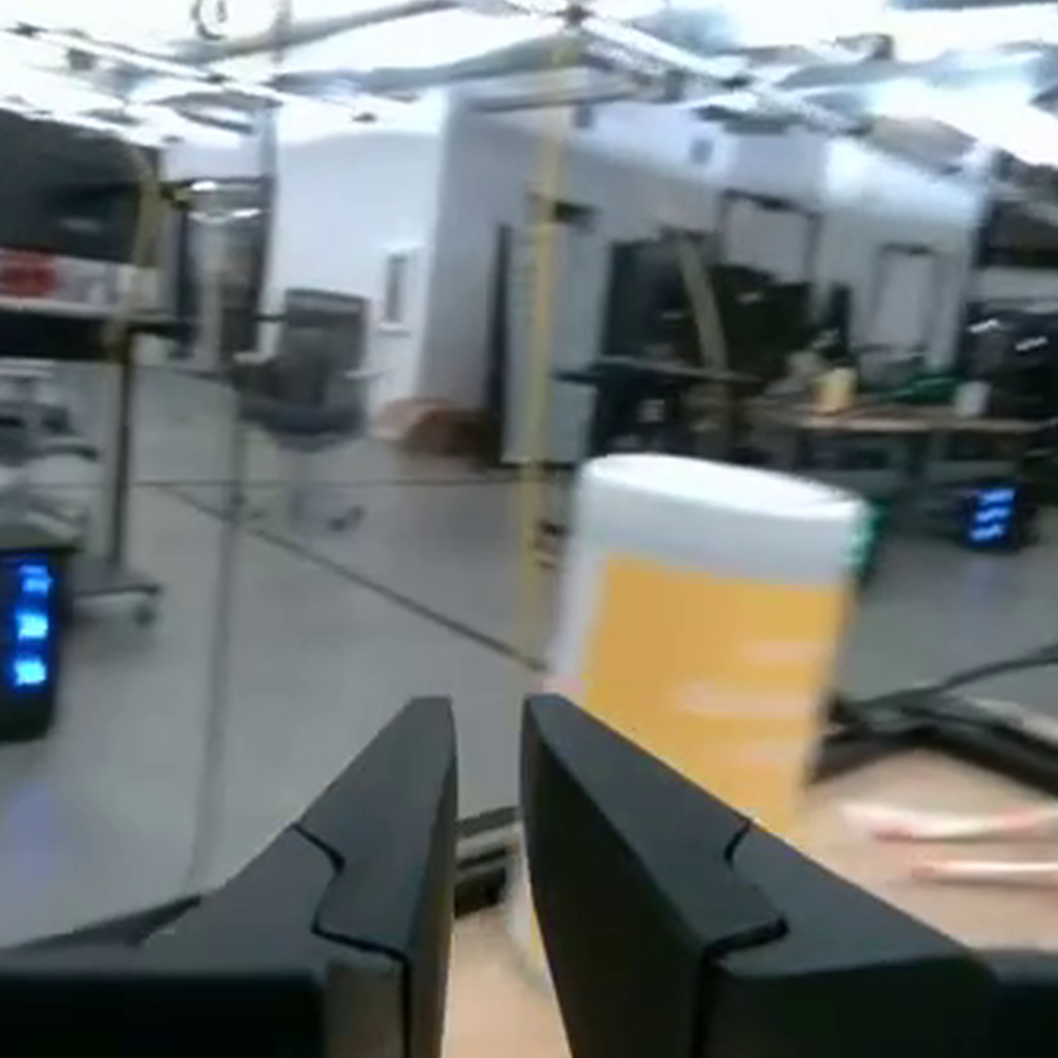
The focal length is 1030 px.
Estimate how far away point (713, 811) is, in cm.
7.7
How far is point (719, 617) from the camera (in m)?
0.369
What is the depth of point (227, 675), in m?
3.132
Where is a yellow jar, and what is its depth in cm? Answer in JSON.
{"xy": [713, 649], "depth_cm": 37.2}
